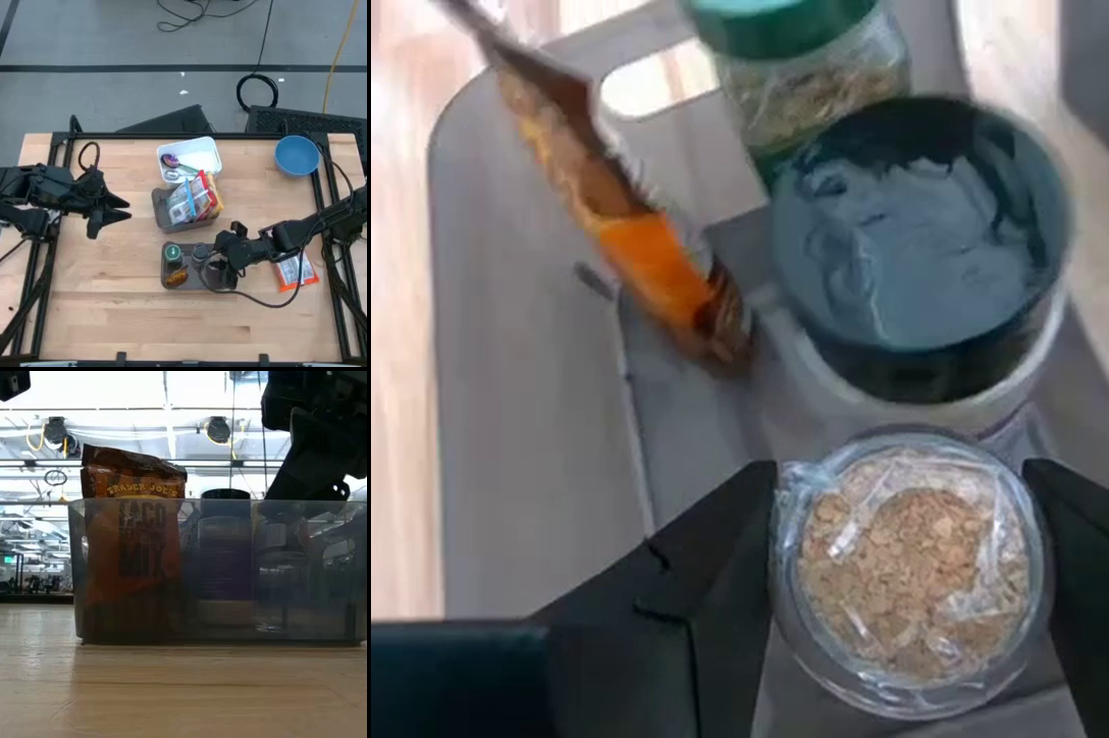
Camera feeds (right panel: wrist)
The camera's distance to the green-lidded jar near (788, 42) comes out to 5 inches.
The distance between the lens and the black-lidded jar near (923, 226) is 4 inches.
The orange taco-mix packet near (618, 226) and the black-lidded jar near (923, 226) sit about 3 inches from each other.
